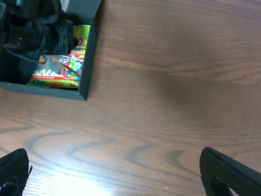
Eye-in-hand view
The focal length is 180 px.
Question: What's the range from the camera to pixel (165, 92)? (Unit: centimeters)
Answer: 44.6 centimeters

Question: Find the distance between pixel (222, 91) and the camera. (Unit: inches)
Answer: 18.1 inches

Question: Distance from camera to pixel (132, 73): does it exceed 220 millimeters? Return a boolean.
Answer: True

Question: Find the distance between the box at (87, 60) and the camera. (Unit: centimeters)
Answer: 38.7 centimeters

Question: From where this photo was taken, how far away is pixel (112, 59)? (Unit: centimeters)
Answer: 45.6 centimeters

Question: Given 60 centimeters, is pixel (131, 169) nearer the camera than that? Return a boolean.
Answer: True

